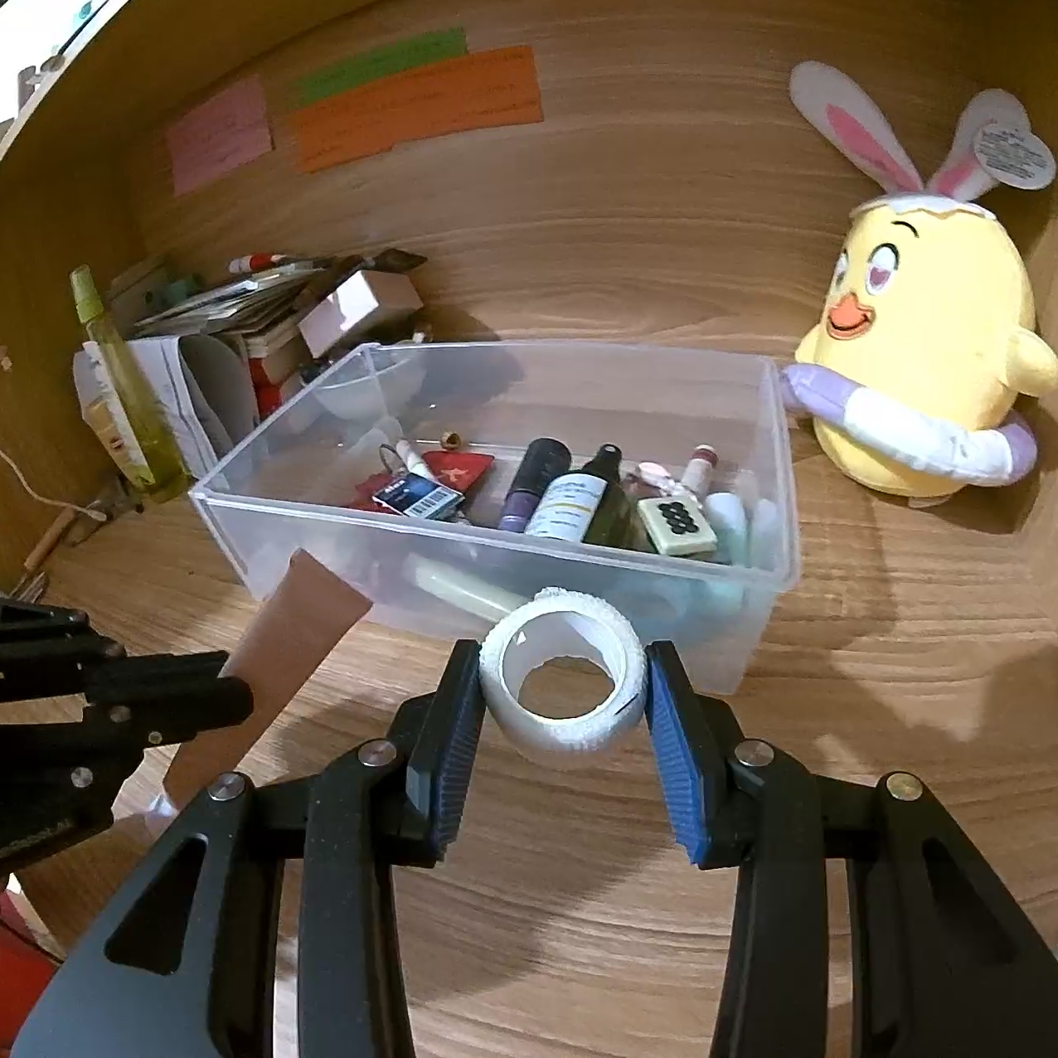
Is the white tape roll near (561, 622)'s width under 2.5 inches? yep
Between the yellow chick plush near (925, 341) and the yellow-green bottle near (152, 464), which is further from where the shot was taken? the yellow-green bottle
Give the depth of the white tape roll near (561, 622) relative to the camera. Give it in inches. about 4.8 inches
